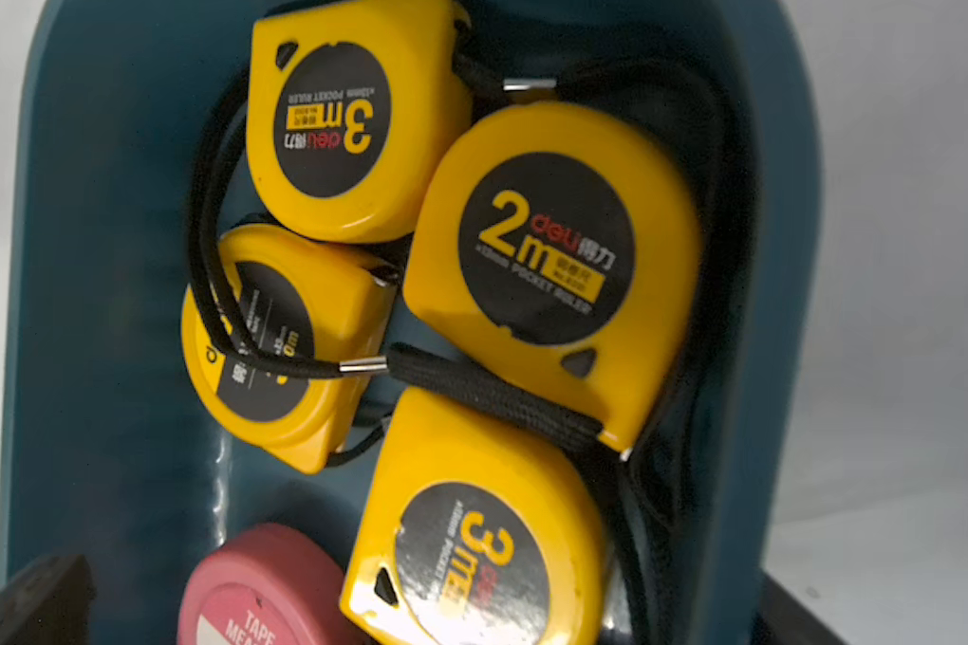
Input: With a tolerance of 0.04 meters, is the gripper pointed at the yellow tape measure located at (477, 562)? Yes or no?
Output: Yes.
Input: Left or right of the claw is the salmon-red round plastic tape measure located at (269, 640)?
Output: left
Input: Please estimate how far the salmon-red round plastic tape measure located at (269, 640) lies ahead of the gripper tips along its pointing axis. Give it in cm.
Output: 4
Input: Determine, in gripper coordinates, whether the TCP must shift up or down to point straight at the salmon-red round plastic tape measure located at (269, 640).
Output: down
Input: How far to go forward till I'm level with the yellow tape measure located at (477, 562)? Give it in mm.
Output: 19
